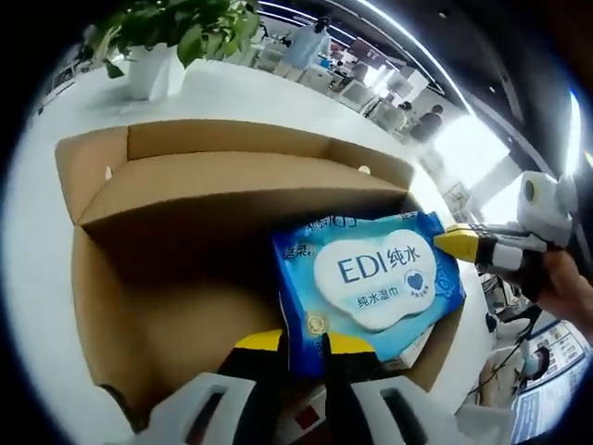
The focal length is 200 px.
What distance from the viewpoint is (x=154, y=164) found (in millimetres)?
118

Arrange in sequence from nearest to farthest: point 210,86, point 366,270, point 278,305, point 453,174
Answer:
point 366,270 → point 278,305 → point 210,86 → point 453,174

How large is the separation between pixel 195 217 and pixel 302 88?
81.6cm

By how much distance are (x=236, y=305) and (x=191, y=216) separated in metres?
0.085

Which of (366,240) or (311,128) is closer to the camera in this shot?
(366,240)

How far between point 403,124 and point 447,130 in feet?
8.033

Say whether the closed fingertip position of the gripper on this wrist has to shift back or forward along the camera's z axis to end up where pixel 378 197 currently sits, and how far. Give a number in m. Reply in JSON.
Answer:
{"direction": "forward", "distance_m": 0.052}

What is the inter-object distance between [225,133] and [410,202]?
235 millimetres

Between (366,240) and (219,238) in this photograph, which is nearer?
(219,238)

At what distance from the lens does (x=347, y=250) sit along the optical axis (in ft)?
0.453

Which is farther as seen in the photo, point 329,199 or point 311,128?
point 311,128

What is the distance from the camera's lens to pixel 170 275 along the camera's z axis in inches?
4.76

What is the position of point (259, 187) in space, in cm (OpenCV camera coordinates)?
(-2.4, -2.8, 9.6)

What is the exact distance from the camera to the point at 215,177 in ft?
0.330

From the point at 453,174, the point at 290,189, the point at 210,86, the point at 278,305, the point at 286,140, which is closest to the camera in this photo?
the point at 290,189

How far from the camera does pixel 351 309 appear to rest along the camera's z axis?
116mm

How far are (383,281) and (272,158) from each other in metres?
0.159

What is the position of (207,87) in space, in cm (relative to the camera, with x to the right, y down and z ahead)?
(-23.5, -36.7, 31.0)

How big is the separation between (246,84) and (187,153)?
0.425 m

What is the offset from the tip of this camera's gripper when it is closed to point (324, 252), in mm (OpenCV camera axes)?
(16, -43, 10)

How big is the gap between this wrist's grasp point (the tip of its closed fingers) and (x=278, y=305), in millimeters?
39

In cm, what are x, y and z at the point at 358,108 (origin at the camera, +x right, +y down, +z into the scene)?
(66.4, -169.5, 199.1)

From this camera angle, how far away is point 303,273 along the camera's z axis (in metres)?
0.126

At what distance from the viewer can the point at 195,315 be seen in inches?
4.76

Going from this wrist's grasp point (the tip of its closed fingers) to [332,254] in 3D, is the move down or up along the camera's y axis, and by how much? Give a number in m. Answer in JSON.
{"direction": "up", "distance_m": 0.041}

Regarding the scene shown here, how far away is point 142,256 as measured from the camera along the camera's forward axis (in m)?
0.083

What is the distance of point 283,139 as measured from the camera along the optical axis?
0.786ft
